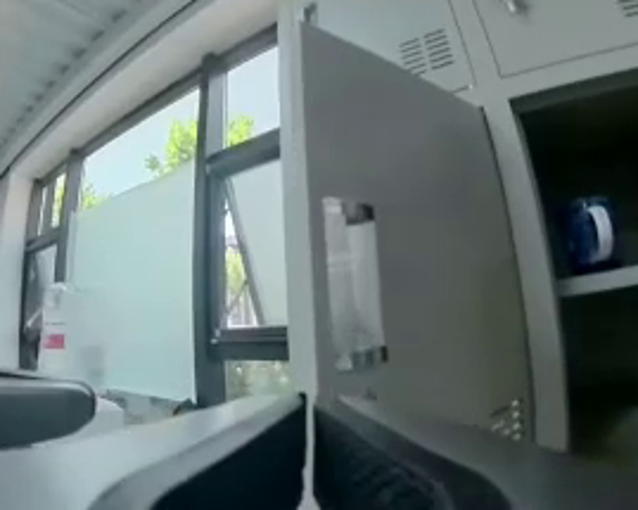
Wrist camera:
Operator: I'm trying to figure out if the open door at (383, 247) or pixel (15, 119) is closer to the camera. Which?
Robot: the open door at (383, 247)
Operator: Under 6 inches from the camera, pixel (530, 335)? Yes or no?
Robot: no
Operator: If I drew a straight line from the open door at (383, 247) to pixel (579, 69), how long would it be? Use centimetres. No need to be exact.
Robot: roughly 33 centimetres
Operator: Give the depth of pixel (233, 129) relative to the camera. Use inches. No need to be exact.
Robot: roughly 66 inches
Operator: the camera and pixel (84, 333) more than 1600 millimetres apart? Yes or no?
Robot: no
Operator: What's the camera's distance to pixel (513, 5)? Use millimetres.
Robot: roughly 361 millimetres
